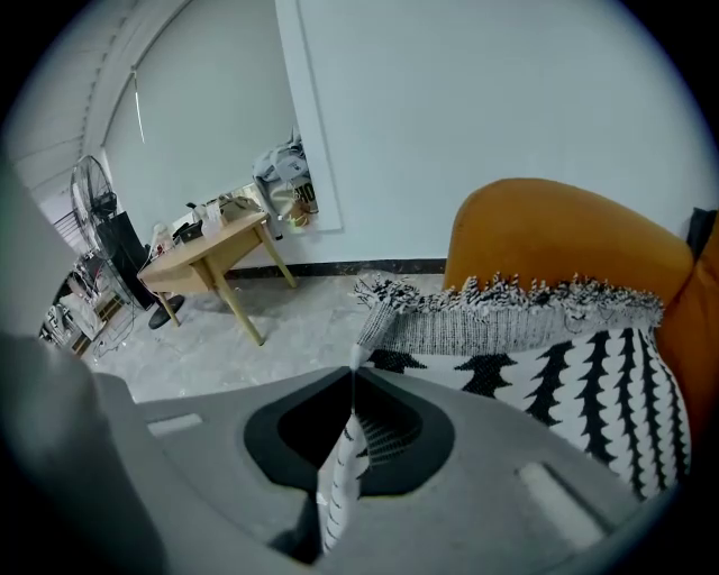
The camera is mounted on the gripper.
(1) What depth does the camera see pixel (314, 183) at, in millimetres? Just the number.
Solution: 692
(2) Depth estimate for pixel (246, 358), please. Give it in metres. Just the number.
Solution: 0.625
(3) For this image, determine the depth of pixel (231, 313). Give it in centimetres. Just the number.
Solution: 88.3
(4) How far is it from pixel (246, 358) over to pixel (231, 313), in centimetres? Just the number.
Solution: 40.3
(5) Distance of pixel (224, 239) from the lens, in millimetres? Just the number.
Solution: 453
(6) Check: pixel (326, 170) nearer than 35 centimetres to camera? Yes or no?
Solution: No
